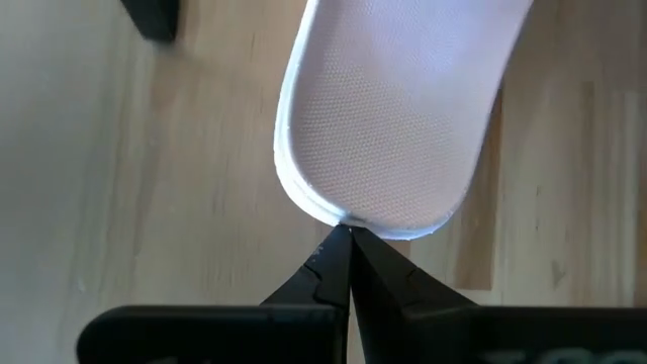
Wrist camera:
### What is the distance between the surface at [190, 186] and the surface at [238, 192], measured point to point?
about 2cm

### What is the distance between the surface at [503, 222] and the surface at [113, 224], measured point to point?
about 17cm

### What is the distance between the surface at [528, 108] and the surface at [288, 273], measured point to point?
about 14cm

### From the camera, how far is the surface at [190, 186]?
about 13cm

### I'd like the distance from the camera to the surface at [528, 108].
about 17cm

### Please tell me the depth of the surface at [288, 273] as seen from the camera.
about 13cm

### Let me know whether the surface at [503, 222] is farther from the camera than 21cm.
no

